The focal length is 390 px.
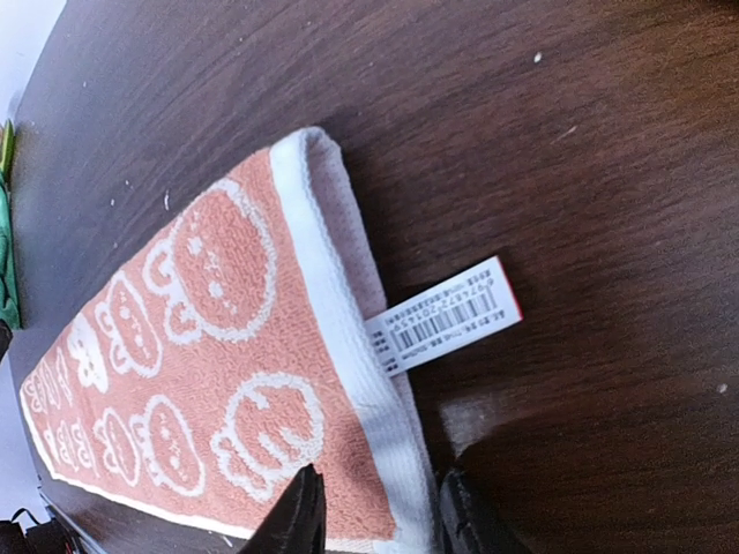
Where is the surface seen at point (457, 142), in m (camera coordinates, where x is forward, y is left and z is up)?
(0.090, -0.020, 0.032)

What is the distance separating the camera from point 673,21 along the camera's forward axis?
0.197 feet

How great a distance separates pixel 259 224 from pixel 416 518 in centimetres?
9.0

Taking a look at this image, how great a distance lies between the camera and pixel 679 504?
0.06 m

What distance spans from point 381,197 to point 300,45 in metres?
0.06

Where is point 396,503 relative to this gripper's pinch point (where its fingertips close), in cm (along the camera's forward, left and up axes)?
(0.1, -0.4, -0.7)

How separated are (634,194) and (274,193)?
0.09 meters

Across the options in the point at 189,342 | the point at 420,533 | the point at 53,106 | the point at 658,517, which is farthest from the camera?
the point at 53,106

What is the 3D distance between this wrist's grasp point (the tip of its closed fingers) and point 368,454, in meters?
0.009

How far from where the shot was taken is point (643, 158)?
69 mm

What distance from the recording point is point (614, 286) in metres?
0.07

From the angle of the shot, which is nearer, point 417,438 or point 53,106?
point 417,438

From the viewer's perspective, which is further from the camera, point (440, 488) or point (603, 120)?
point (440, 488)

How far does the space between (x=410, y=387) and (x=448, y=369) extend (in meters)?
0.01

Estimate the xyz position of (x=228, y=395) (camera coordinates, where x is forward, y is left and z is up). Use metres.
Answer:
(0.122, 0.050, -0.041)

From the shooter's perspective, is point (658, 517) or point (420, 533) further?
point (420, 533)

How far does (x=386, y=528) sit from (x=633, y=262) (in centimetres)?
9.3

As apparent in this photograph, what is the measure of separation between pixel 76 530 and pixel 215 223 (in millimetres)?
584

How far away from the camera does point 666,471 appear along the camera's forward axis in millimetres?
66

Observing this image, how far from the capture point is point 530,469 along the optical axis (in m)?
0.08

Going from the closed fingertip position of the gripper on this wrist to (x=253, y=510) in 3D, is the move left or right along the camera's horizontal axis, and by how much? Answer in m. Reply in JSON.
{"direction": "left", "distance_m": 0.047}

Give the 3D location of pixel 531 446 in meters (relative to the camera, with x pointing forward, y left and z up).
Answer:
(0.083, -0.038, -0.041)

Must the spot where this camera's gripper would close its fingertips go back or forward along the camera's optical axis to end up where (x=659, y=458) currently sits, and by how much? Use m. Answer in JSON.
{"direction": "back", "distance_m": 0.025}

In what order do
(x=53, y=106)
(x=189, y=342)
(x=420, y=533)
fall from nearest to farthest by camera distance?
(x=420, y=533)
(x=189, y=342)
(x=53, y=106)

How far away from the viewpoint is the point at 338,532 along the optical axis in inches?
4.03

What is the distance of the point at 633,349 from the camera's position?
0.07 meters

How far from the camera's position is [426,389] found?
97 millimetres
